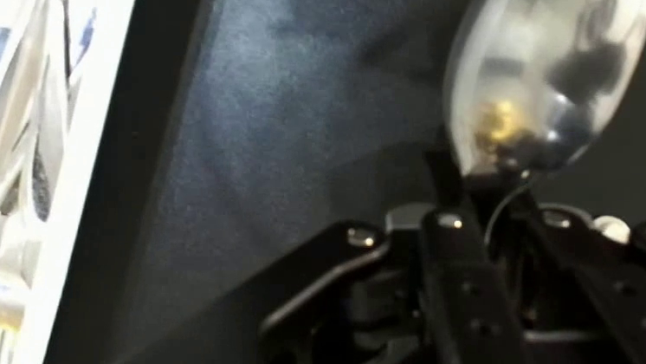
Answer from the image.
Which is nearer to the camera, would you say: the point at (488, 315) or the point at (105, 322)?

point at (488, 315)

How far off is the point at (461, 266) from whoever took this picture (cm)? Digits only.

10.6

From where this photo was taken, how far away is the point at (536, 21) (cm)? Digits only.

14.4

Camera-to-point at (359, 169) range (cm)? Digits only.

22.5

depth from camera for the point at (359, 73)
In cm, please. Digits only.

21.8

What depth would a depth sensor at the camera report for the point at (302, 184) (cm)? Digits only.

22.7

Distance from the point at (105, 322) to the point at (359, 73) (cm)? Digits only.

13.1

